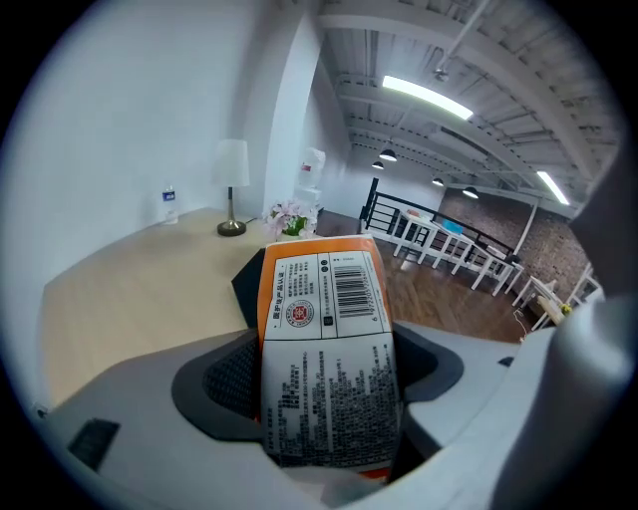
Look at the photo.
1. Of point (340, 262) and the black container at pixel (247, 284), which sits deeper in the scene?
The black container at pixel (247, 284)
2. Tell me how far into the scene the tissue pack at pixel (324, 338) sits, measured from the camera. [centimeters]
6.9 cm
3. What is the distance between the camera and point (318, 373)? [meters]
0.061 m
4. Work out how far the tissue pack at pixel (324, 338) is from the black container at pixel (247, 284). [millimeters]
310 mm
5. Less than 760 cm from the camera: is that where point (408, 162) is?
Yes
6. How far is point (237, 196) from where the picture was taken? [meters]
1.101 m
